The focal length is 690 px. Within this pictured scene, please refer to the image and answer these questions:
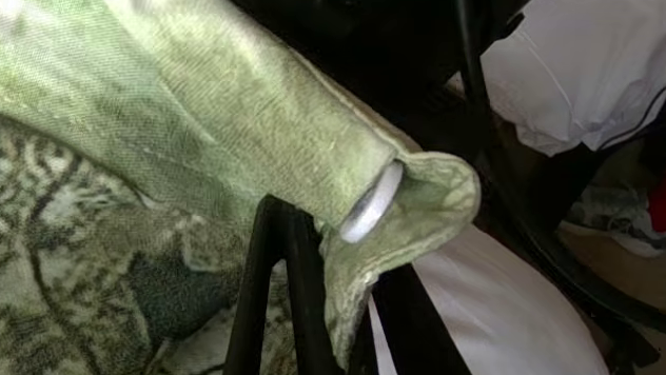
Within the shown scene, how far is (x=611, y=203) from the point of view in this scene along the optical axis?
1.380m

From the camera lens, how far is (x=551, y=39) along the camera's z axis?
37.67 inches

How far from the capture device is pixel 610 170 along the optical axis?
142.4 centimetres

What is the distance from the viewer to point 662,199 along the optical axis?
1335mm

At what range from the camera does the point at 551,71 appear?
3.226ft

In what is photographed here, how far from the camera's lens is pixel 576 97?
0.990m

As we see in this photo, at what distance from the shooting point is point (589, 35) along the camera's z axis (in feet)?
3.054

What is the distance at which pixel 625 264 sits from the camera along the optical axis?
1.402 m

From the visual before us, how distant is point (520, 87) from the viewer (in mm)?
1023
